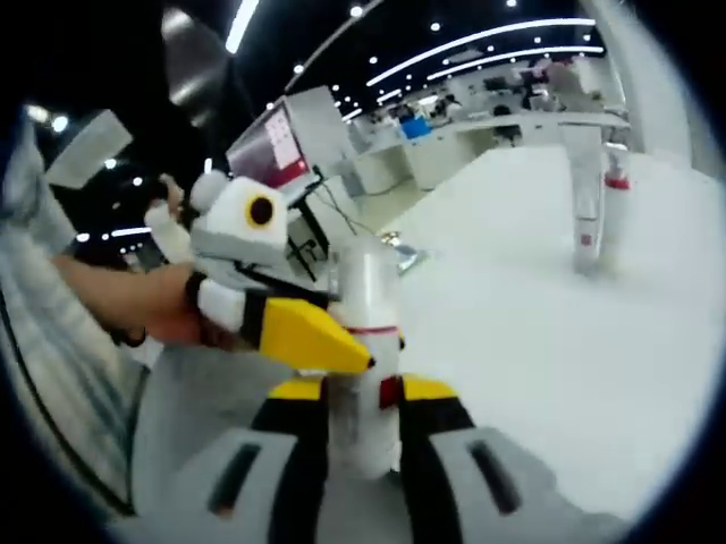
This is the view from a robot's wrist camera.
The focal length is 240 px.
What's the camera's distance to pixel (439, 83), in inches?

About 163.7 inches.

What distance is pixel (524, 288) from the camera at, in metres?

About 0.256 metres.

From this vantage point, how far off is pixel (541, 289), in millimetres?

About 239 millimetres.

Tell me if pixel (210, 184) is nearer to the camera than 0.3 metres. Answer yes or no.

Yes.

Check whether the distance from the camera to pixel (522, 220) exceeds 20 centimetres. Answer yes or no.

Yes.

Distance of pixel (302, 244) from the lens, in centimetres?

About 211.1 centimetres.

